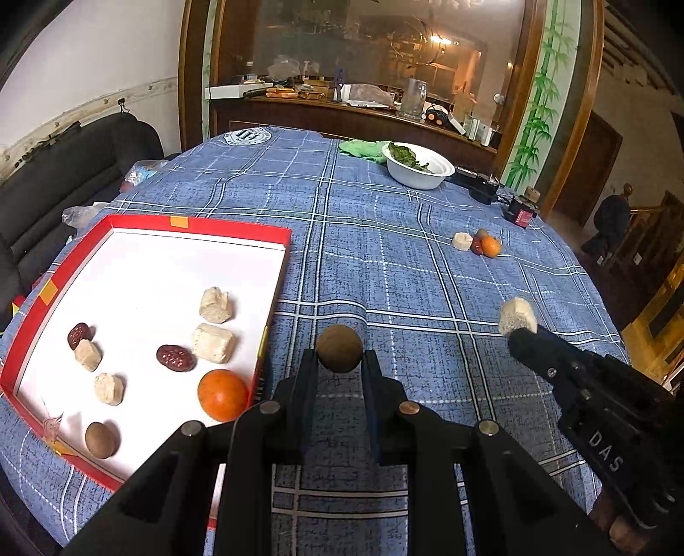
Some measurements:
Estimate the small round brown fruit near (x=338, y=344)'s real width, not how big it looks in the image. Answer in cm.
2.2 centimetres
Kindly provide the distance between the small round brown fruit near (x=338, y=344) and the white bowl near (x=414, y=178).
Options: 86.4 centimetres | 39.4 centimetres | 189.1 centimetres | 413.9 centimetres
39.4 centimetres
